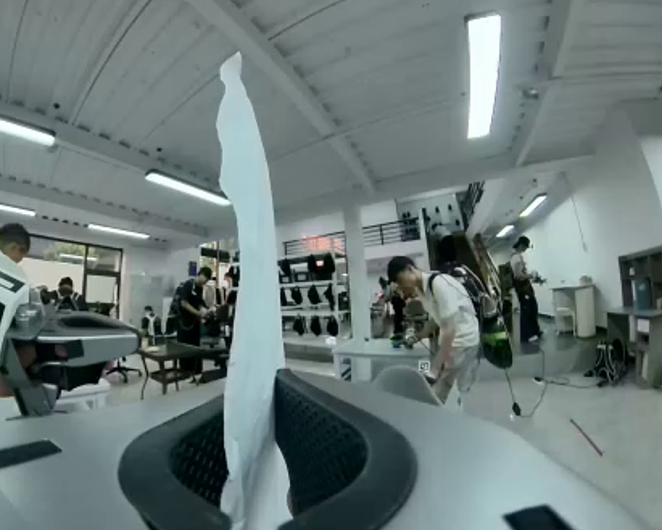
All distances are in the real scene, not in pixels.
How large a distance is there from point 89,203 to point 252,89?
3.229 metres

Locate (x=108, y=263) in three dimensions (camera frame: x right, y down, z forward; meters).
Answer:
(-4.959, 0.030, 4.112)

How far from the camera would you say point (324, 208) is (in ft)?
12.230

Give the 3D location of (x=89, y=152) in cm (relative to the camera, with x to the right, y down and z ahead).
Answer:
(-220.9, -105.7, 144.8)

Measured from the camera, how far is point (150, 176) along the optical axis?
74.80 inches

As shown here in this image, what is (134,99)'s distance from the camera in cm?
129.1

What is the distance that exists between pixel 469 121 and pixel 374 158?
1.349 metres

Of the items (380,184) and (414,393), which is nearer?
(414,393)

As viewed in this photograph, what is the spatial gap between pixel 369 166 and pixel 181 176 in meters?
2.398

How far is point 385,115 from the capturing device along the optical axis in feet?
6.878

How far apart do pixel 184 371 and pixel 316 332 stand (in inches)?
66.04

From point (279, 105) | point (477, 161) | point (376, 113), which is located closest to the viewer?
point (279, 105)

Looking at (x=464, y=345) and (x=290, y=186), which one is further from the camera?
(x=290, y=186)

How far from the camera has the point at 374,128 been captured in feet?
7.480

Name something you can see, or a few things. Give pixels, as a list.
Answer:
- paper (247,321)

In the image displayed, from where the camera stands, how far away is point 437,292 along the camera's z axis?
1.546 meters

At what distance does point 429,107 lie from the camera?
1951 millimetres

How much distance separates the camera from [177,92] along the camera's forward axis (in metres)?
1.389
